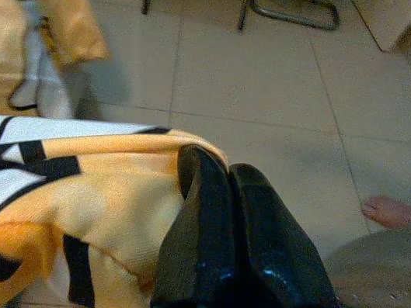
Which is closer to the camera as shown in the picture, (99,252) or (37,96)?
(99,252)

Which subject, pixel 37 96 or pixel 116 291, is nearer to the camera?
pixel 116 291

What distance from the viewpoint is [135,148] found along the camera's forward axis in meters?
0.11

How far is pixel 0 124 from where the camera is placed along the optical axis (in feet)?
0.40

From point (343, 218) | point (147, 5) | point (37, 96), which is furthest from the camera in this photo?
point (147, 5)

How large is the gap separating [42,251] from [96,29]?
62.5 centimetres

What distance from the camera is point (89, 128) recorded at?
0.401 feet

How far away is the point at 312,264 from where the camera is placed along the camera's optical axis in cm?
6.3

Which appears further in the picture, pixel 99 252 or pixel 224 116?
pixel 224 116

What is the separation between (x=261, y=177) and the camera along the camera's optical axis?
0.08m

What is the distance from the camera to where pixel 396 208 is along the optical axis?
905 millimetres

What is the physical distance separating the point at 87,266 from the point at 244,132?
84.9 cm

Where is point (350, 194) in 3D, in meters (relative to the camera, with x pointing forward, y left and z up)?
(0.884, -0.398, -0.112)

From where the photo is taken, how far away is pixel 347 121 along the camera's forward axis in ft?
3.44

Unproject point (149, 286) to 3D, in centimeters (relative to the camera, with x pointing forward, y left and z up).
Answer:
(8.9, 1.6, -3.7)

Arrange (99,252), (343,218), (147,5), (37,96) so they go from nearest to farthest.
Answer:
(99,252), (37,96), (343,218), (147,5)

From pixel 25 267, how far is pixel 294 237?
8.1cm

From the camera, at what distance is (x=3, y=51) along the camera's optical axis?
1.120ft

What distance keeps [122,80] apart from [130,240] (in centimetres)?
92.2

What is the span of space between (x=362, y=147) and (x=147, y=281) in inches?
40.87

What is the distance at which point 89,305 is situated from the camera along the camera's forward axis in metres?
0.10

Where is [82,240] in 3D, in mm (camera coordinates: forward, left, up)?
(92, 36, -25)
